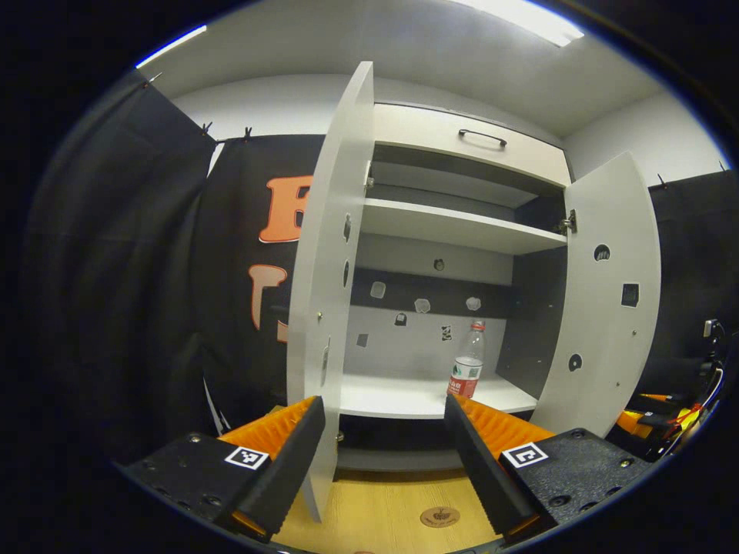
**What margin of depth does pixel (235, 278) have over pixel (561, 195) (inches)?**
Roughly 15.9 inches

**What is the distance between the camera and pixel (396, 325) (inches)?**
Roughly 27.5 inches

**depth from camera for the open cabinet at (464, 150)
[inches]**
Roughly 17.6 inches

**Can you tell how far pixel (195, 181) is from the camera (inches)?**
Roughly 29.1 inches

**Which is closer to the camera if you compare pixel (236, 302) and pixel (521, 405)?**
Pixel (521, 405)

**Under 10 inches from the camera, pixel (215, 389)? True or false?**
False

